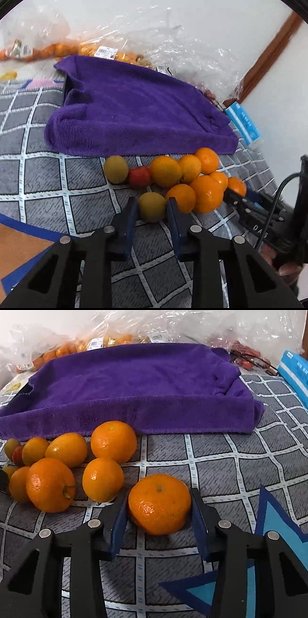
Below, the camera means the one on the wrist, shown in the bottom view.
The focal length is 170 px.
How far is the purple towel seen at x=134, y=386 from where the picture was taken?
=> approximately 21.9 centimeters
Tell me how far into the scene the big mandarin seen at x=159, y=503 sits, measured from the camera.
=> approximately 9.1 centimeters
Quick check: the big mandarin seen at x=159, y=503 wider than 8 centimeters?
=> no
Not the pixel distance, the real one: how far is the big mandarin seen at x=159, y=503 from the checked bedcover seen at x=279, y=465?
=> approximately 12.3 centimeters
